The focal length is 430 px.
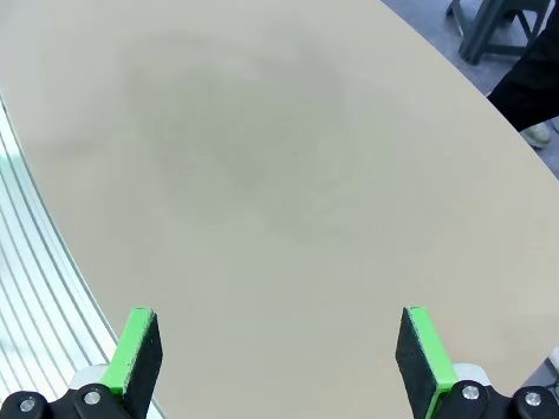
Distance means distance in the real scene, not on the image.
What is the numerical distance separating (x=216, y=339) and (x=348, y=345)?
0.497 feet

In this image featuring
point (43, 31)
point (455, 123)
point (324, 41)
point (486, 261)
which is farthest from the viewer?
point (43, 31)

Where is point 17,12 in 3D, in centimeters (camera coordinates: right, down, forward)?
(-51.8, -39.2, 67.6)

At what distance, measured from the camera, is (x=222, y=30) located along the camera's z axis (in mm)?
616

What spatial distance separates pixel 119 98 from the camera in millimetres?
589

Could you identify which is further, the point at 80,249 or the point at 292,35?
the point at 292,35

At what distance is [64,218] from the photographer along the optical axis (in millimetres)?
537

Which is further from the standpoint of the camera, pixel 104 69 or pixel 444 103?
pixel 104 69

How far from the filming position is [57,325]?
2.059ft

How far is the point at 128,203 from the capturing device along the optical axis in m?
0.538

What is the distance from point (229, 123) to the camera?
0.565 m

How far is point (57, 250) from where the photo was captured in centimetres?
66.6

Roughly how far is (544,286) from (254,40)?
0.533 m

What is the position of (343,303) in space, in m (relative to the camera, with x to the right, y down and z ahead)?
(0.074, 0.110, 0.487)

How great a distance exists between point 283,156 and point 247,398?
0.985 ft

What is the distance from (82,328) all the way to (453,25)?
5.860 feet

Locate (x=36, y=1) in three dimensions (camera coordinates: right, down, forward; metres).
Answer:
(-0.478, -0.410, 0.680)

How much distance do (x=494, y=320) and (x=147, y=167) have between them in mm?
487

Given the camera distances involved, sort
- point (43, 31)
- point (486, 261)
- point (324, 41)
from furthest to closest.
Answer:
point (43, 31) > point (324, 41) > point (486, 261)

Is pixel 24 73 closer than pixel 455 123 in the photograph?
No

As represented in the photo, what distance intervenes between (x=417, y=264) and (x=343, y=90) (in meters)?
0.255

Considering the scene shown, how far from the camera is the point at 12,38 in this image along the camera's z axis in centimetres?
65.4

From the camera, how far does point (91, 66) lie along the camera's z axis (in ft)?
2.013
